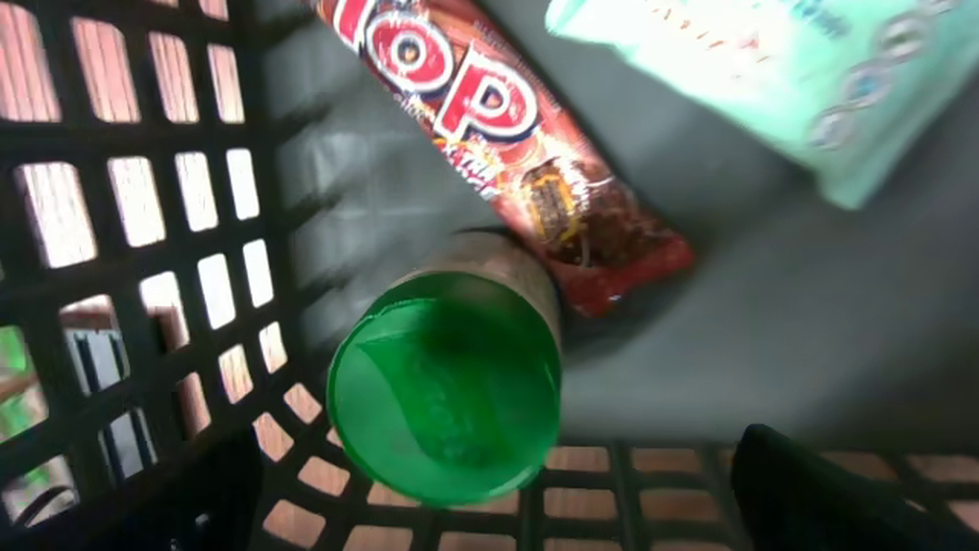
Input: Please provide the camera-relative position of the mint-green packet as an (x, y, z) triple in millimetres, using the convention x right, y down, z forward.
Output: (90, -68, 162)
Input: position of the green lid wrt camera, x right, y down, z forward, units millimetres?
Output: (-13, 30, 135)
